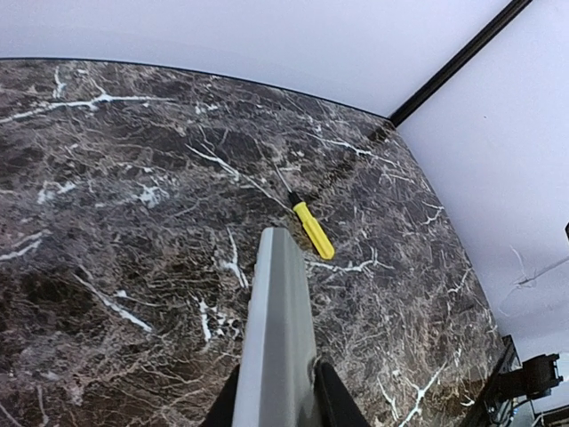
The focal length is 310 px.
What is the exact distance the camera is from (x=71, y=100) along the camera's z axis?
307 millimetres

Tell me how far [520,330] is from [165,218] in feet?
2.877

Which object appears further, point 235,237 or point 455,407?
point 455,407

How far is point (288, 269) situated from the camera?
119 millimetres

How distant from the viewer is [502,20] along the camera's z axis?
1.800 feet

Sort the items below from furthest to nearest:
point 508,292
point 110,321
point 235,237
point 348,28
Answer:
1. point 508,292
2. point 348,28
3. point 235,237
4. point 110,321

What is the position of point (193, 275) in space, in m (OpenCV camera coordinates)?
(-0.083, 0.060, 0.292)

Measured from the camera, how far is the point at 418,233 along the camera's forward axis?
571 millimetres

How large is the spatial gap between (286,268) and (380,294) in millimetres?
348

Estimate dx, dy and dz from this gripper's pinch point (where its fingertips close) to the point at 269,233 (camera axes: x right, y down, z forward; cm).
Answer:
(-0.6, -4.5, 5.7)

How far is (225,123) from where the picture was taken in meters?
0.432

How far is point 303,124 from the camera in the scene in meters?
0.546

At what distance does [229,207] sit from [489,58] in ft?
2.645

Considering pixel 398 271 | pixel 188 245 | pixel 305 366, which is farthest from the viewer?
pixel 398 271

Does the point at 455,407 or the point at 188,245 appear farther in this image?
the point at 455,407

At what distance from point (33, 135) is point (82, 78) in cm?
12.2

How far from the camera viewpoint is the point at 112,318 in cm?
22.8

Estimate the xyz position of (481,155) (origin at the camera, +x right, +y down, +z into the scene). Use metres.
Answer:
(0.549, -0.160, 0.683)

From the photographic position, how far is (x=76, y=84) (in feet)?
1.052

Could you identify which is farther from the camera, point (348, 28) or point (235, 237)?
point (348, 28)

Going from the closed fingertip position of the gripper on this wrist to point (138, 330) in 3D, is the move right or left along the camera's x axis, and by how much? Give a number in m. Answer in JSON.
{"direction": "left", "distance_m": 0.124}

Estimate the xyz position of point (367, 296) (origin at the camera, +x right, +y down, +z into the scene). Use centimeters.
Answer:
(12.6, 11.4, 40.3)

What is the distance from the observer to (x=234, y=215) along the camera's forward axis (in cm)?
35.6

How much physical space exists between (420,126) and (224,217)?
0.737 meters

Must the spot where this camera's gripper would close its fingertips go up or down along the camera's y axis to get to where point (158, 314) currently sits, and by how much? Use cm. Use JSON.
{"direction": "down", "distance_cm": 3.6}

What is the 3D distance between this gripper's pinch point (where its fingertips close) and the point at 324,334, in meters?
0.262

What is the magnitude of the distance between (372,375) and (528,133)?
2.280 feet
